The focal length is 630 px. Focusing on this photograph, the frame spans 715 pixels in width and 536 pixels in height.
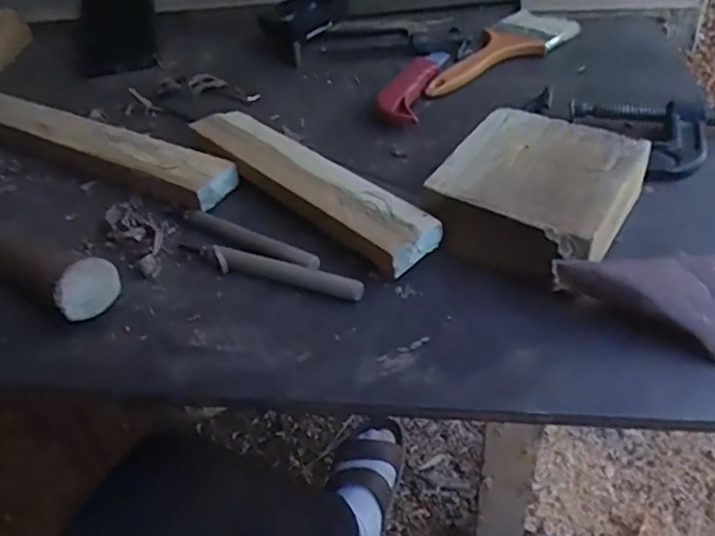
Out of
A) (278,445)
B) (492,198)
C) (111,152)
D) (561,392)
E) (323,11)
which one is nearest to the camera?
(561,392)

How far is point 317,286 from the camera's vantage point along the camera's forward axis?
37.3cm

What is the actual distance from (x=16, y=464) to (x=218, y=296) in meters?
1.023

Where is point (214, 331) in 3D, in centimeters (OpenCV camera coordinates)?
(-8.0, 3.6, 35.5)

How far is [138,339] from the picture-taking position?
0.356m

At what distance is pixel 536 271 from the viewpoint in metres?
0.352

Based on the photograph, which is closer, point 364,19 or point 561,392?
point 561,392

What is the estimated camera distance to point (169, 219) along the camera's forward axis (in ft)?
1.434

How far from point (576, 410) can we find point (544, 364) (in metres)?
0.031

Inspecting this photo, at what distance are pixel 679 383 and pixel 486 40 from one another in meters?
0.418

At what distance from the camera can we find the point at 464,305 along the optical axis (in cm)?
36.1

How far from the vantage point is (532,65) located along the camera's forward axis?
58.9cm

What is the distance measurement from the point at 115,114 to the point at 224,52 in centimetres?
17.7

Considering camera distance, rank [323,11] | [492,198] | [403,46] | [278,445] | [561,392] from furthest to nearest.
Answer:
[278,445], [323,11], [403,46], [492,198], [561,392]

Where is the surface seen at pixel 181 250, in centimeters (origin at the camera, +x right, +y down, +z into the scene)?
(-11.5, -1.1, 41.1)

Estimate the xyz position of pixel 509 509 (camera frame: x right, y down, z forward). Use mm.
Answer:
(193, 307, 799)

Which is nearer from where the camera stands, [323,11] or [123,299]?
[123,299]

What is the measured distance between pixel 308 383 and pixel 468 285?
0.379 feet

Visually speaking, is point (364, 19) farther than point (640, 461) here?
No

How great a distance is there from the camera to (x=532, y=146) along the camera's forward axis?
401 mm

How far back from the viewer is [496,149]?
0.400 m

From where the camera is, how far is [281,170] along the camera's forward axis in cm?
44.9

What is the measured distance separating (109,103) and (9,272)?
23.4 centimetres
